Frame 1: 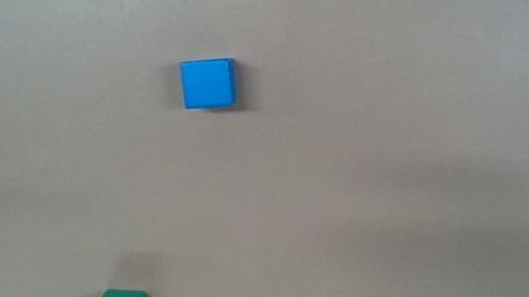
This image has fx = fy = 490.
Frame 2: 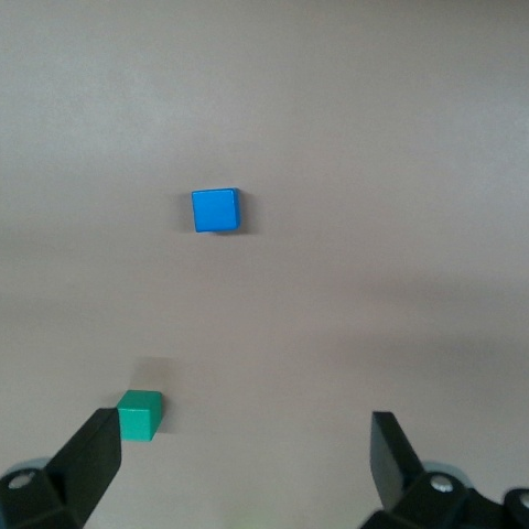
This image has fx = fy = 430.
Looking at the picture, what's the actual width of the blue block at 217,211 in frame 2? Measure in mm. 55
